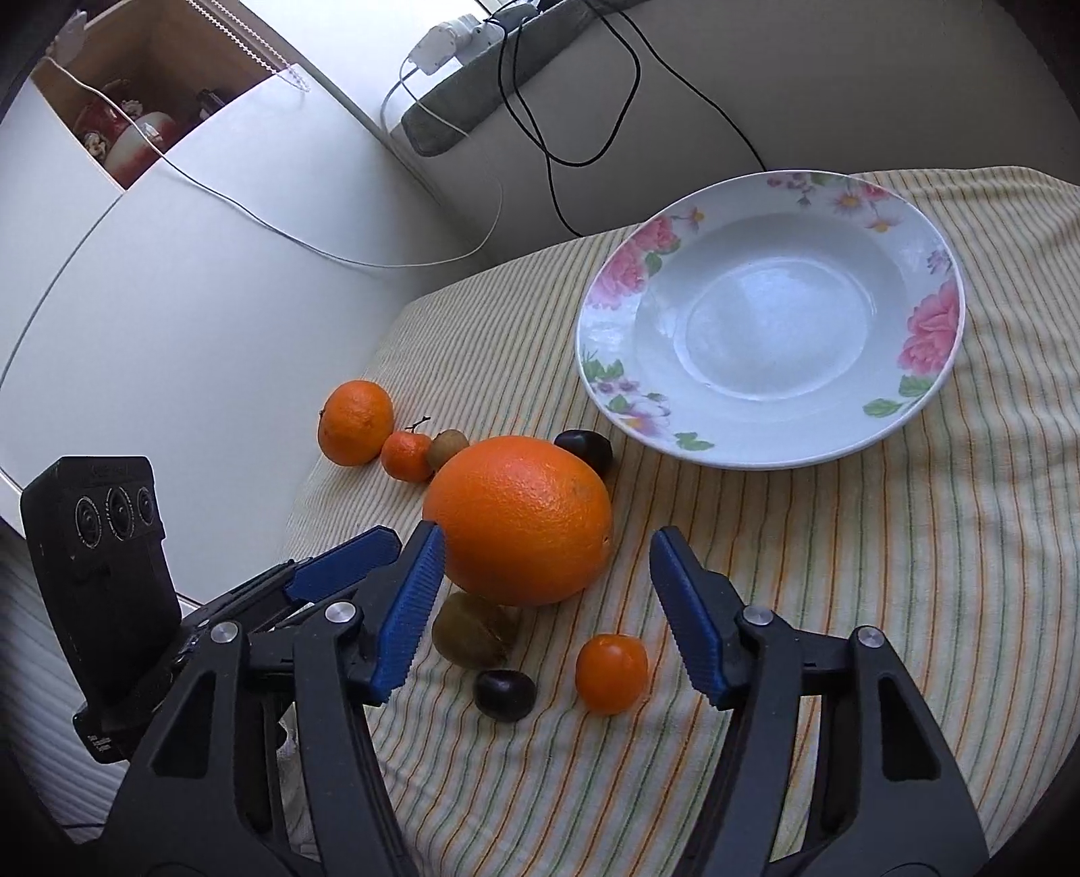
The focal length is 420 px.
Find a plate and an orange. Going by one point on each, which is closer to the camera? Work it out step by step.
Plate: pixel (781, 318), depth ≈ 16.2 cm
Orange: pixel (523, 513), depth ≈ 12.6 cm
Compare the depths: 12.6 < 16.2
Closer to the camera: orange
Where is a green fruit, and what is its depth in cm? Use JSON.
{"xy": [474, 631], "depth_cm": 14.6}
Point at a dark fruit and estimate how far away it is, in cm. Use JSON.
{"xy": [504, 695], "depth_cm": 12.9}
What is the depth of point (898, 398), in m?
0.093
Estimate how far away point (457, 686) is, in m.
0.158
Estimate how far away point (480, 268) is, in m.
0.608
